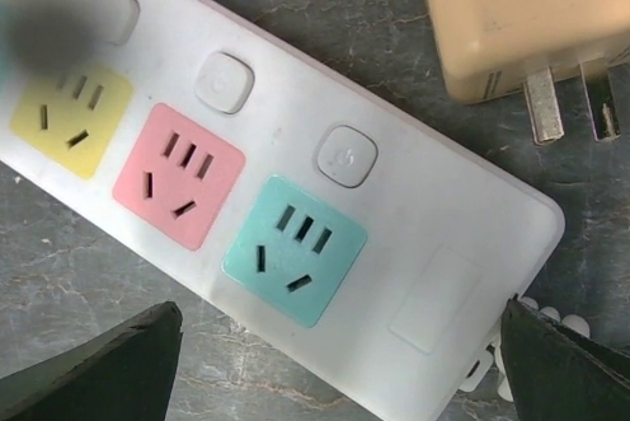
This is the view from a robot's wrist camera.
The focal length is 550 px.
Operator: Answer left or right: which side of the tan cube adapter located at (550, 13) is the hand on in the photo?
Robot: Left.
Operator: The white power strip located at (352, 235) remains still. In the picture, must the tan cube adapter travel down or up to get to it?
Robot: Down.
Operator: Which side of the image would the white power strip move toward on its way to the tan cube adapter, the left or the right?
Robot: Right.
